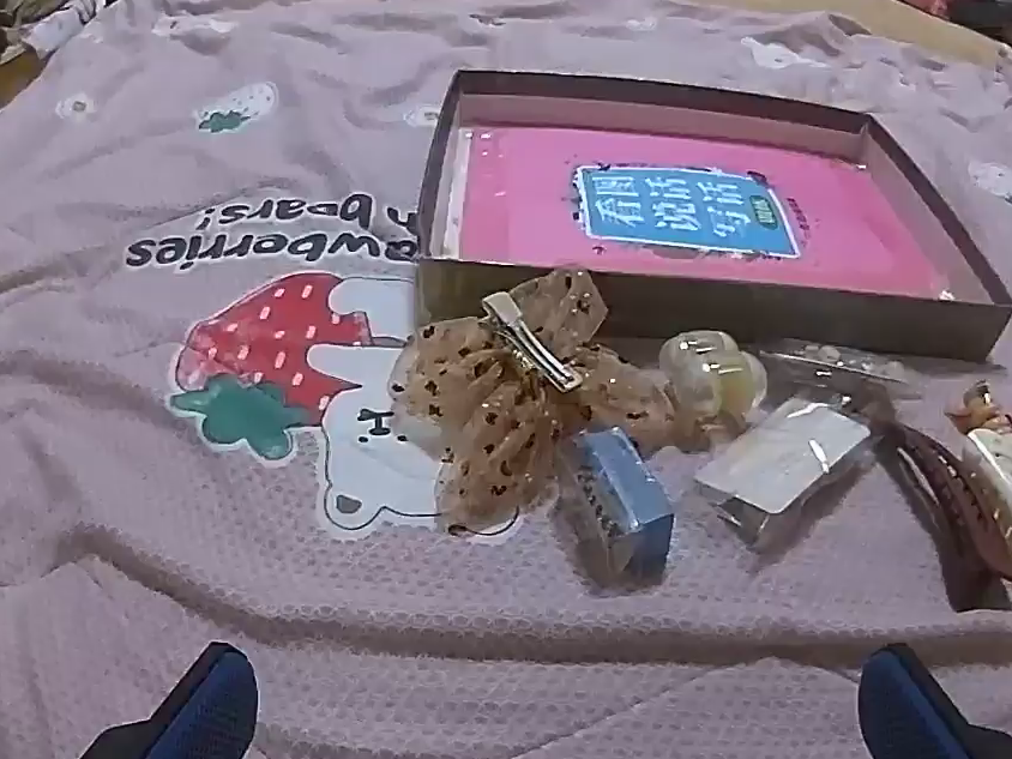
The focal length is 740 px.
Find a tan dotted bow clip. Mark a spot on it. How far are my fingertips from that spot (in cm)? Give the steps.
Where the fingertips would meet: at (551, 645), depth ≈ 13.1 cm
Tan dotted bow clip: at (497, 389), depth ≈ 26.4 cm
Forward = object depth - fingertip depth = 26.4 - 13.1 = 13.3 cm
Right of the fingertips ≈ -2.0 cm
Down from the fingertips ≈ -5.8 cm
Distance = √(forward² + right² + down²) = √(13.3² + (-2.0)² + (-5.8)²) = 14.6 cm
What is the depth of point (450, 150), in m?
0.416
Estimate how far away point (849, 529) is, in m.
0.266
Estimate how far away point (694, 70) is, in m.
0.547
